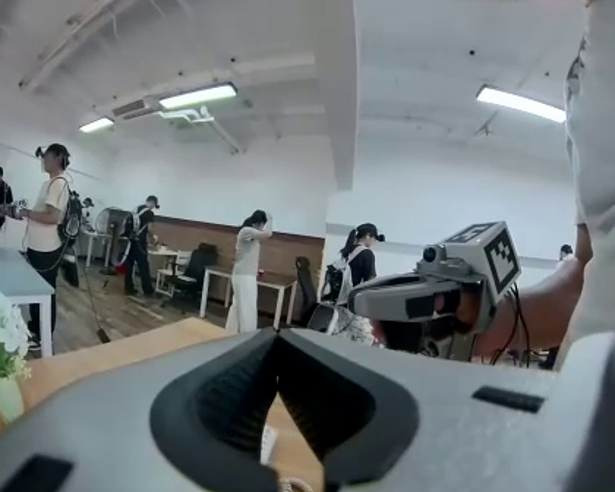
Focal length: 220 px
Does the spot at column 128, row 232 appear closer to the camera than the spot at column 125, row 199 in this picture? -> Yep
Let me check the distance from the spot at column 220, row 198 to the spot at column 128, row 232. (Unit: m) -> 1.64
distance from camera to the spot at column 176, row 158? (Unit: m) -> 3.77
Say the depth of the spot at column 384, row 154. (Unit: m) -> 3.16
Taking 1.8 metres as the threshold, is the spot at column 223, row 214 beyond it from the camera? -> Yep
